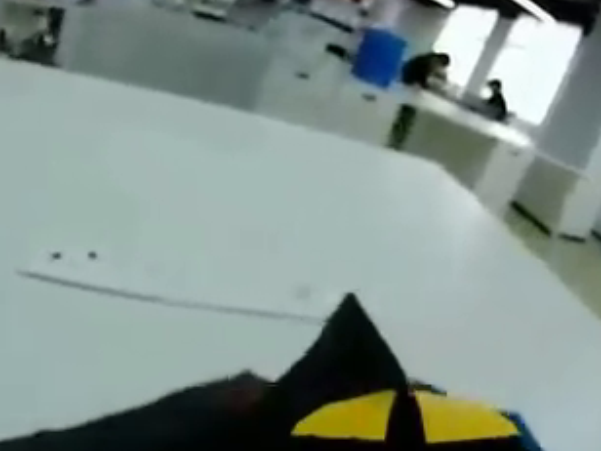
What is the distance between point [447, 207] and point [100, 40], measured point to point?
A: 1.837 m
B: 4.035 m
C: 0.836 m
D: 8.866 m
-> C
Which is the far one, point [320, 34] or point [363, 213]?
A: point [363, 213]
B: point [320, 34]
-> B
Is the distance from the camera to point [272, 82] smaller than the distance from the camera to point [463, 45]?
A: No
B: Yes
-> B
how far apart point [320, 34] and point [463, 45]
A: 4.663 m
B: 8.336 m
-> A
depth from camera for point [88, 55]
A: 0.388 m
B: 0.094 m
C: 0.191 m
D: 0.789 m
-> D
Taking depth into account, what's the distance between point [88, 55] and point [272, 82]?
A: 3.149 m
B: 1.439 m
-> B
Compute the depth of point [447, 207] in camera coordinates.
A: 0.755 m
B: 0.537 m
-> A
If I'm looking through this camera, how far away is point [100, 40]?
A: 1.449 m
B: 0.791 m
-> B
